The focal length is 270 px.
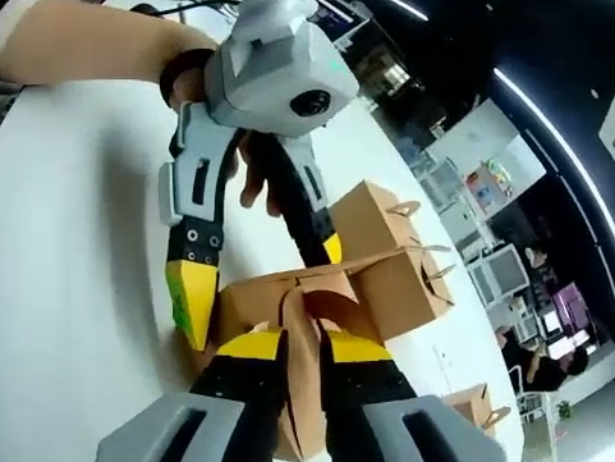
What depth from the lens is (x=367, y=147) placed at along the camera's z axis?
77.3cm

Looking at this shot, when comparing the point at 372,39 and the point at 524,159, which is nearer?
the point at 524,159

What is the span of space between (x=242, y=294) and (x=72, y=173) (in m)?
0.178

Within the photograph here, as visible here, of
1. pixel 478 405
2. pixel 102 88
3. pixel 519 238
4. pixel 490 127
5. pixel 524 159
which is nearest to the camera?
pixel 102 88

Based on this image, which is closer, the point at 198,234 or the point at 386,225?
the point at 198,234

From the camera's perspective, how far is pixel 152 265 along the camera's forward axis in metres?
0.180

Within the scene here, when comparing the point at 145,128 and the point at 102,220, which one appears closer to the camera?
the point at 102,220

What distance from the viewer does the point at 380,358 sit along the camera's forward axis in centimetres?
8.8

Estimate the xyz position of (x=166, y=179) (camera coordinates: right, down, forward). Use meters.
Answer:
(-0.074, -0.025, 0.126)

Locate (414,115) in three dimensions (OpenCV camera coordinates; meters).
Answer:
(2.178, -2.264, 4.767)

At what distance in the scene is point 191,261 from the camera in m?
0.124

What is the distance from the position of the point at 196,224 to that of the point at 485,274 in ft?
8.632

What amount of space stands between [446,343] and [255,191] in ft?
1.569

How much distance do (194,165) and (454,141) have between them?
564.0 centimetres

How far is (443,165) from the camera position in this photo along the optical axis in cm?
288.4

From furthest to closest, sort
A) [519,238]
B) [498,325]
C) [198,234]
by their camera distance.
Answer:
[519,238] → [498,325] → [198,234]

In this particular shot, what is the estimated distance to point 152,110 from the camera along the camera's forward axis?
0.834ft

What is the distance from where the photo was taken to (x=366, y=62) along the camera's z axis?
4.634 m

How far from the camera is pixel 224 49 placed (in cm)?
12.5

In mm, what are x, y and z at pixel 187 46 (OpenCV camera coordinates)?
(-91, -136, 153)

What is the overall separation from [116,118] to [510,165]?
13.899 feet

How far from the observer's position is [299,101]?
0.134 meters

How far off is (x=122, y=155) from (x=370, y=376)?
0.255m
